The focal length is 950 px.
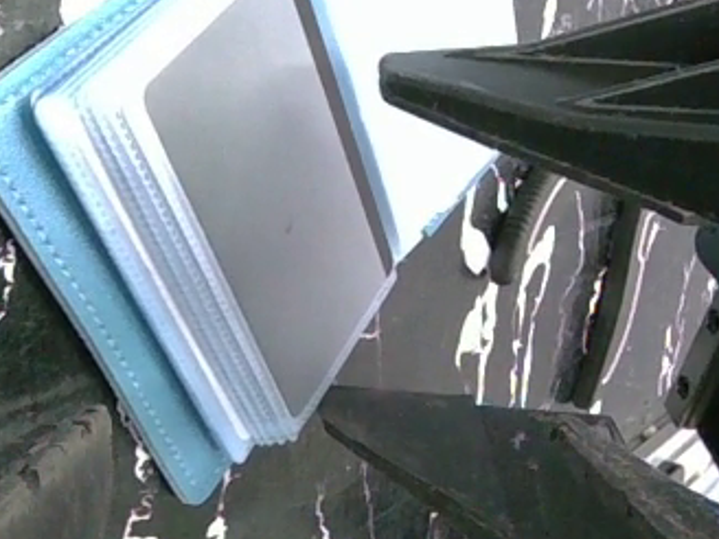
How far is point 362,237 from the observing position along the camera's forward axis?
0.229m

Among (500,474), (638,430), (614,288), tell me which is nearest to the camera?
(500,474)

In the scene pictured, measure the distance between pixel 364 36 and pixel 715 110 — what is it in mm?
81

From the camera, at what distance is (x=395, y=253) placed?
245mm

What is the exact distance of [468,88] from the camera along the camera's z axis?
6.70 inches

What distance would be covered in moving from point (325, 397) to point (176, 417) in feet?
0.151

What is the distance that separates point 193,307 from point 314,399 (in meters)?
0.048

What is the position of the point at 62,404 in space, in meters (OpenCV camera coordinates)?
(-0.058, 0.026, 0.181)

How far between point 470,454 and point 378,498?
0.071 metres

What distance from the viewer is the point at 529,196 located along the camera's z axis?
0.311 meters

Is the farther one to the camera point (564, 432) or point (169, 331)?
point (169, 331)

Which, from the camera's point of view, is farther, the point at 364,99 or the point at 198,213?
the point at 364,99

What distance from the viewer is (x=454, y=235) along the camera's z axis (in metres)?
0.289

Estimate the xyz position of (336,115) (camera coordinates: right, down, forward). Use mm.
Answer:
(-5, -34, 214)

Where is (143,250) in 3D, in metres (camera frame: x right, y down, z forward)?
(-0.038, -0.003, 0.168)

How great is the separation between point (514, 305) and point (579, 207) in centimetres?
5.5

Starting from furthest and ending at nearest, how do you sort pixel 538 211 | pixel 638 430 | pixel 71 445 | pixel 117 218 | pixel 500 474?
1. pixel 638 430
2. pixel 538 211
3. pixel 500 474
4. pixel 117 218
5. pixel 71 445

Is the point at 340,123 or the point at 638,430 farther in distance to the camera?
the point at 638,430

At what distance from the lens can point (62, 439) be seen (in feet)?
0.415

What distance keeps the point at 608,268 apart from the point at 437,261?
13.3 cm

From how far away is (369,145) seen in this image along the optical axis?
22.6 centimetres

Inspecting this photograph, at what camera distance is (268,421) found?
0.666ft

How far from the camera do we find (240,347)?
191mm
